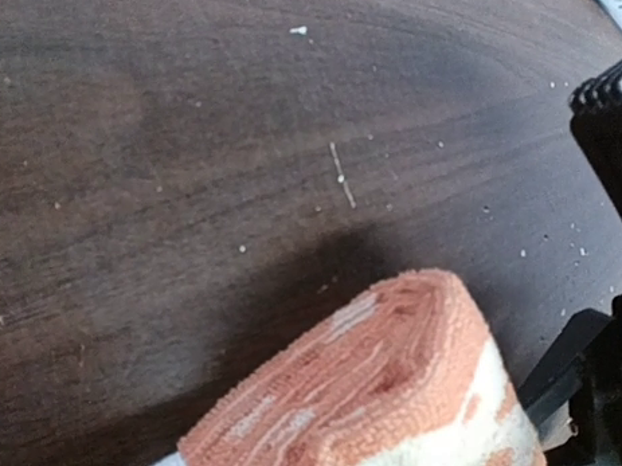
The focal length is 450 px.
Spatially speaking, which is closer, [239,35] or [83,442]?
[83,442]

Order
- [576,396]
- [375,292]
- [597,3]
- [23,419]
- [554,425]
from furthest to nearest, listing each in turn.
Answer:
[597,3] > [554,425] > [576,396] > [375,292] > [23,419]

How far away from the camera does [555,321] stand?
0.172m

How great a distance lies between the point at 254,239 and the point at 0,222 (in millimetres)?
56

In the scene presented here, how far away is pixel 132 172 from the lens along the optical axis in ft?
0.298

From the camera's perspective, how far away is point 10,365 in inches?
2.78

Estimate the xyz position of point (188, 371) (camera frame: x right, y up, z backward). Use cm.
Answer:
(-2.6, -2.9, -9.0)

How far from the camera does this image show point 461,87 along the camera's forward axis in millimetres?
160

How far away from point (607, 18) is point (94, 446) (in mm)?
465

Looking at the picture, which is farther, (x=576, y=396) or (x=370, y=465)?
(x=576, y=396)

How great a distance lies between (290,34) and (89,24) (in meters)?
0.055

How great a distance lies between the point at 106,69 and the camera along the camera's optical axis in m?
0.090

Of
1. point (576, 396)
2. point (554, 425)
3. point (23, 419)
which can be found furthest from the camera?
point (554, 425)

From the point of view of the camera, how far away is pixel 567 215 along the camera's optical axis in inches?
7.62

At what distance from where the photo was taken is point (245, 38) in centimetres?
11.1

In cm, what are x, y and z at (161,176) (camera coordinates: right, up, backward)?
(-3.2, 1.2, -9.4)

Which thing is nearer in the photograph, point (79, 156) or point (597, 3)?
point (79, 156)

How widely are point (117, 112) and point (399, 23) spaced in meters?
0.103

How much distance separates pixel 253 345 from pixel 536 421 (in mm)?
94

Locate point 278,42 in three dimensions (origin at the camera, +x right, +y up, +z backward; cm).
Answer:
(-1.0, 5.2, -11.7)

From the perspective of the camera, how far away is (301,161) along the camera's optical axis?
11.4cm

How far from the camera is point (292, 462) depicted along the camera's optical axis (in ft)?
0.239

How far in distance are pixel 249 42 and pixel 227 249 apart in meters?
0.055
